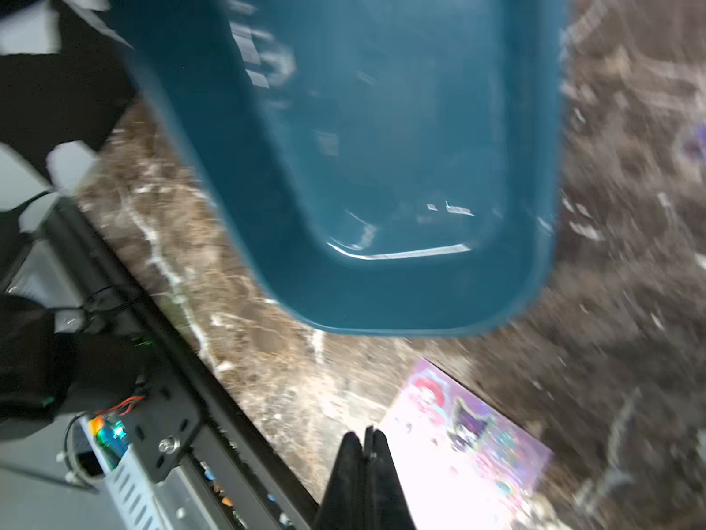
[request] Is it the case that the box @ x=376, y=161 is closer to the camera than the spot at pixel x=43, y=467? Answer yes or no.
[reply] yes
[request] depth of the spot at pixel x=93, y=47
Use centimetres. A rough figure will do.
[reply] 40 cm
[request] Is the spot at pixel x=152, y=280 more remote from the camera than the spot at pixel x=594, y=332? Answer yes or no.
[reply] yes
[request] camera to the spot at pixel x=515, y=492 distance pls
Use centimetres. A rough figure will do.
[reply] 17 cm
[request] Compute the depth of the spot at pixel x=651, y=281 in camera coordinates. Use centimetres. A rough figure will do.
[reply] 17 cm
